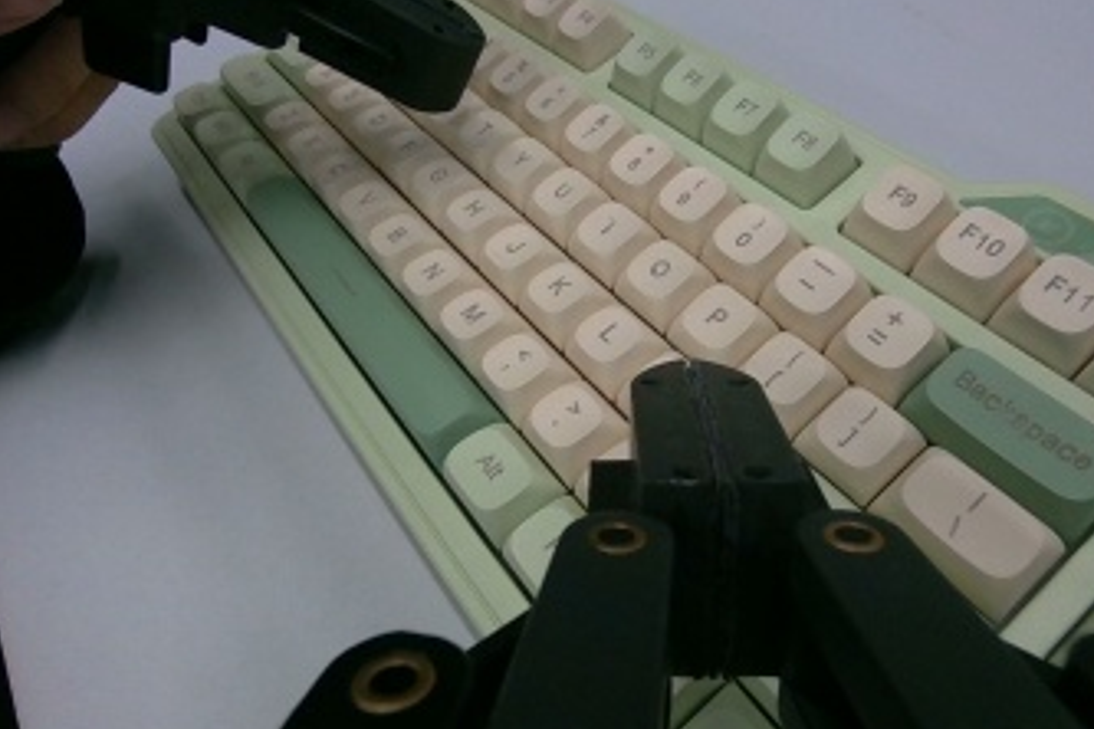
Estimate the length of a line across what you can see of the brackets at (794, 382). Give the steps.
Real size ≈ 1.6 cm
Opposite edges: (764, 350), (820, 409)
Size in the image = √((820 - 764)² + (409 - 350)²) = 81 px
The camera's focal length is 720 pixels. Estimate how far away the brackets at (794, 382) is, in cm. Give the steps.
Depth = focal length · real size / size in the image = 720 · 1.6 / 81 = 14.2 cm
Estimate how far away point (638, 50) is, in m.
0.196
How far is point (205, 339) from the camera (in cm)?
21.8
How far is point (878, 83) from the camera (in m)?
0.229
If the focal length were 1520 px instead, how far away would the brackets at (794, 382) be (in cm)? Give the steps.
Depth = focal length · real size / size in the image = 1520 · 1.6 / 81 = 30.0 cm
